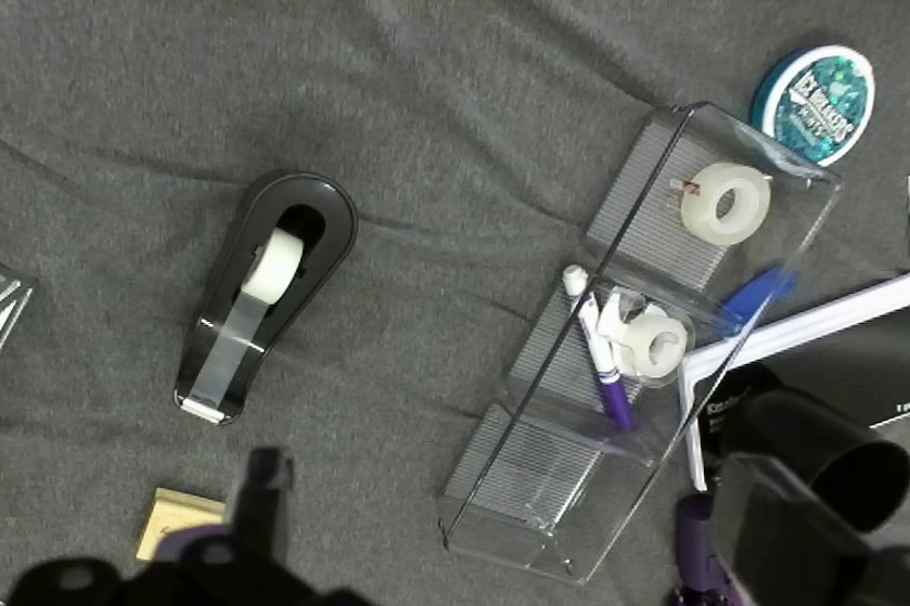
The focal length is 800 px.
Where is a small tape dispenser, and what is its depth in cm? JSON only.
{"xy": [292, 234], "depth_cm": 46.8}
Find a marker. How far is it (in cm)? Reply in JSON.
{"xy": [576, 278], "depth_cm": 56.9}
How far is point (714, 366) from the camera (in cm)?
58.9
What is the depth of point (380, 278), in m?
0.55
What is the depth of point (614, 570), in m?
0.70
